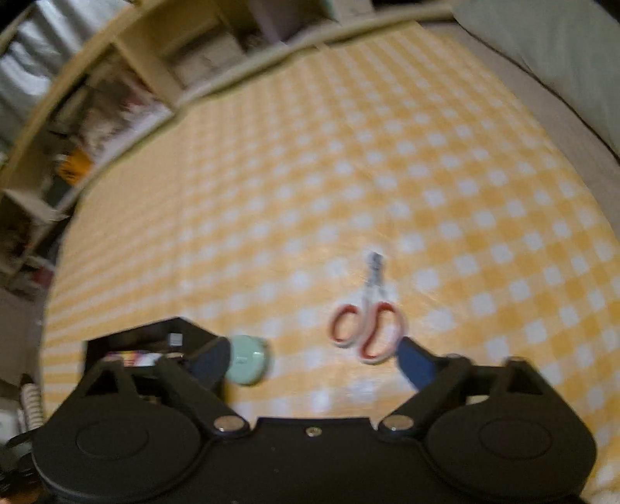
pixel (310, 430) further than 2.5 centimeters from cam Yep
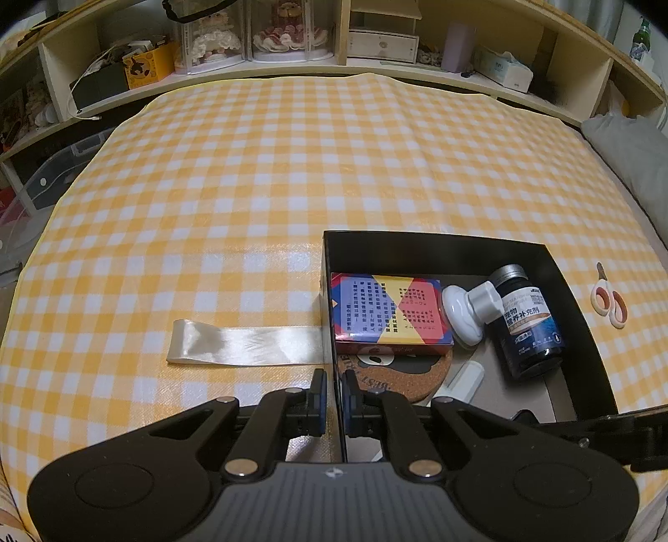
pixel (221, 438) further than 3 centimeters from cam Yep
